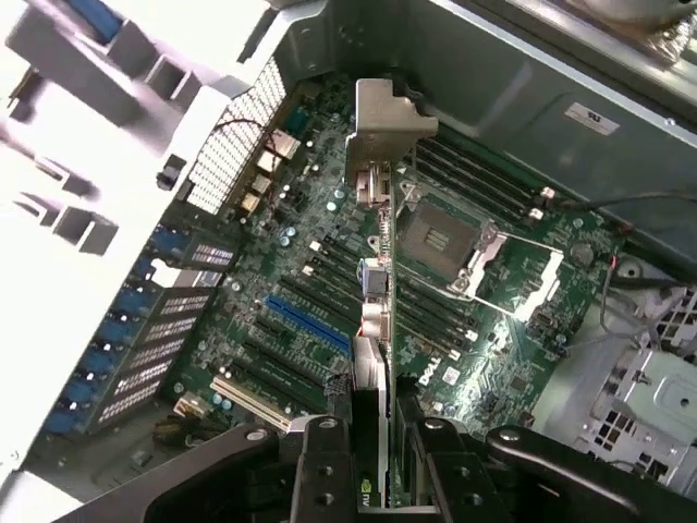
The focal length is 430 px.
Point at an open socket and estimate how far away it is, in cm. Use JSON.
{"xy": [447, 234], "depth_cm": 36.6}
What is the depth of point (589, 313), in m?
0.37
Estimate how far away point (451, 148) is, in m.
0.37
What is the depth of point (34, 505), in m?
0.22
